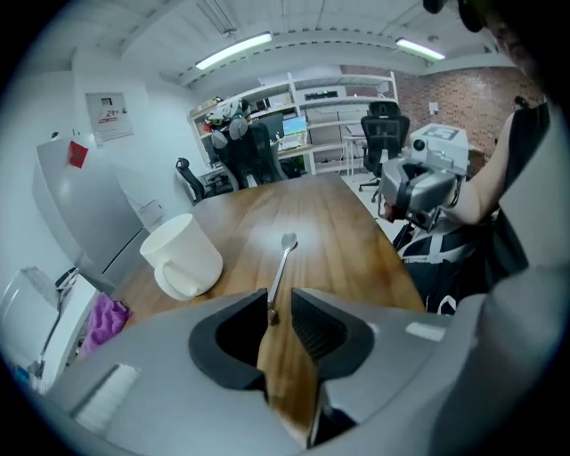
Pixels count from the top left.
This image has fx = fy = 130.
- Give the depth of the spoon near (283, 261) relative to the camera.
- ~7.2 in
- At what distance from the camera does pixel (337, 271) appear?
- ~6.0 in
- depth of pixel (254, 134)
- ~34.5 in
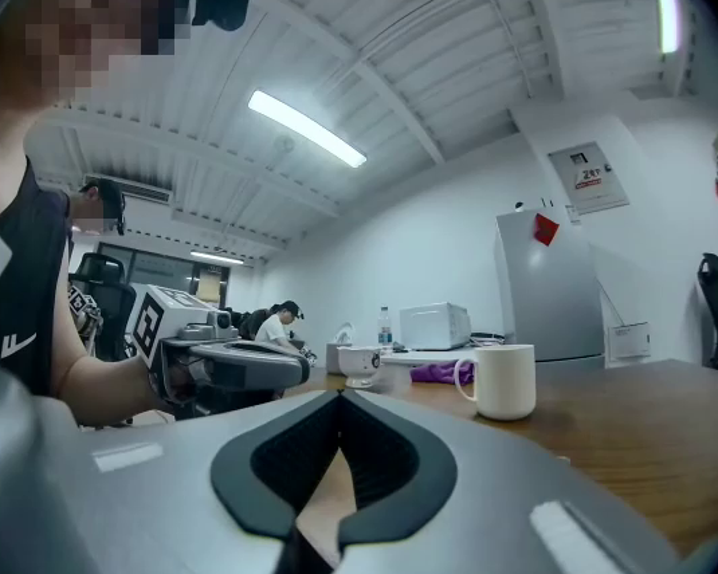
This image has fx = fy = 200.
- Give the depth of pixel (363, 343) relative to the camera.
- ~91.3 in
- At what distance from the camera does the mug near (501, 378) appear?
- ~8.3 in
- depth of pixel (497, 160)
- ~66.0 in
